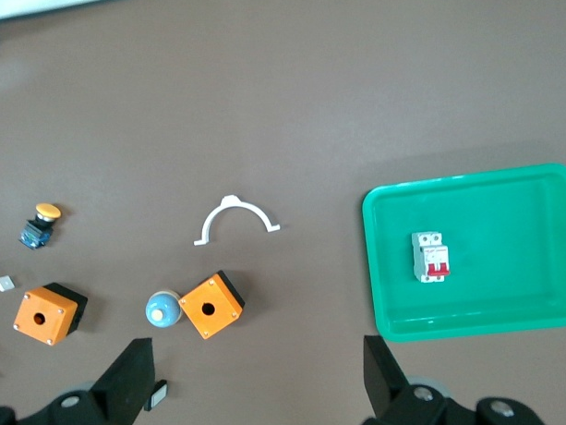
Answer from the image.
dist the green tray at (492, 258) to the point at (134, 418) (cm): 62.0
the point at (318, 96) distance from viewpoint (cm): 59.6
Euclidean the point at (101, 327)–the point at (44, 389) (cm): 17.8
